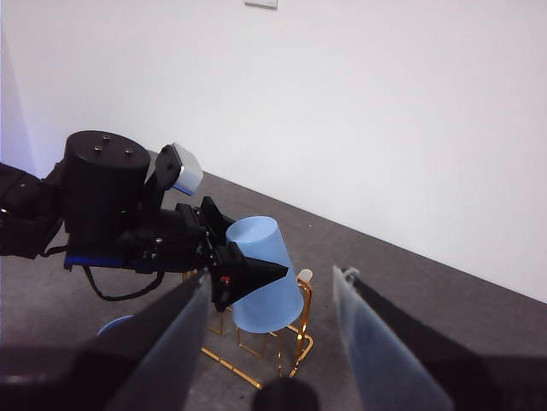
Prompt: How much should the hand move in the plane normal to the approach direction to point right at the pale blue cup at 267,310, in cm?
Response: The sideways and vertical offset from the gripper's axis to the pale blue cup at 267,310 is 1.4 centimeters to the left and 17.1 centimeters down.

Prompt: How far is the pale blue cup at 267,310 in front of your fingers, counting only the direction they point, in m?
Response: 0.223 meters along the approach axis.

